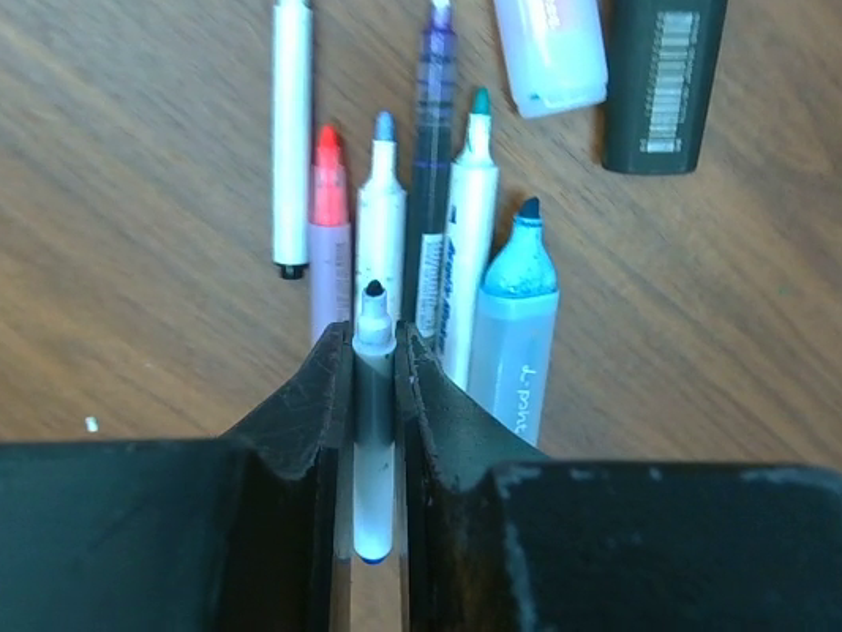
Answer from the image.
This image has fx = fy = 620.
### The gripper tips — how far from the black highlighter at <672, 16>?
4.0 inches.

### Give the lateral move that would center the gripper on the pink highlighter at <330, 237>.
Left by 0.5 inches.

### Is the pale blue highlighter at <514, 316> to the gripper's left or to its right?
Right.

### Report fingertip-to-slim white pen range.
1.1 inches.

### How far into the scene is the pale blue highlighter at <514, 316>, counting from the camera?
6.4 inches.

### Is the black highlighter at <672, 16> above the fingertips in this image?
Yes.

